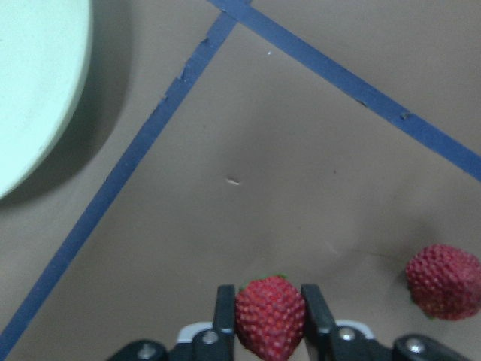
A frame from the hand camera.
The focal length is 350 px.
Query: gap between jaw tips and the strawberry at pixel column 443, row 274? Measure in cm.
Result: Looks like 7.6cm.
